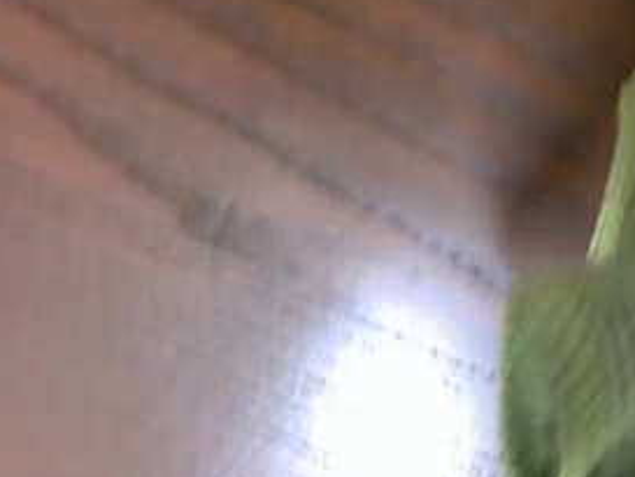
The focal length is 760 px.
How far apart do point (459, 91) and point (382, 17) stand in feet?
0.06

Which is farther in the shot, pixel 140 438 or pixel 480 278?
pixel 140 438

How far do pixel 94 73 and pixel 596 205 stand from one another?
95mm

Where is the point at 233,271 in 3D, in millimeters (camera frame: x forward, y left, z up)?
(150, 16, -6)

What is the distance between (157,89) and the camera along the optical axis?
145 mm

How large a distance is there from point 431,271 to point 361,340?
0.02 metres

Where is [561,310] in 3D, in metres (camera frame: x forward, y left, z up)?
(0.107, -0.036, -0.011)

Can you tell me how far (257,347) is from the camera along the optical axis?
0.504 feet

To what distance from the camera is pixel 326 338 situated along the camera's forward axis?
0.15 m

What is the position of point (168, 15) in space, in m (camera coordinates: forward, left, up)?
(0.139, 0.025, 0.039)

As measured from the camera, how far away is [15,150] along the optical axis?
0.16 metres

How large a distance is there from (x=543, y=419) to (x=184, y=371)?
0.08 m

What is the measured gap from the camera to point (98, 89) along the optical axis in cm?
15.0

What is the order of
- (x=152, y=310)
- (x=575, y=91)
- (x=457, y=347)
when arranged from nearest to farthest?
(x=575, y=91) < (x=457, y=347) < (x=152, y=310)

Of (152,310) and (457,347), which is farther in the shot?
(152,310)

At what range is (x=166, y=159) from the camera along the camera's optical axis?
14.8 centimetres

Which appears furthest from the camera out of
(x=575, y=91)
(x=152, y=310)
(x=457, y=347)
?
(x=152, y=310)

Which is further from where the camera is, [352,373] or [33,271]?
[33,271]

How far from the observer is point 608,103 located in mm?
113

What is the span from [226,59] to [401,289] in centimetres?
5.1

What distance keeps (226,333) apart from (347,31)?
0.213ft

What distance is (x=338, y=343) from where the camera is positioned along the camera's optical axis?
5.72 inches

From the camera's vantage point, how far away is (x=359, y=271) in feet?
0.46
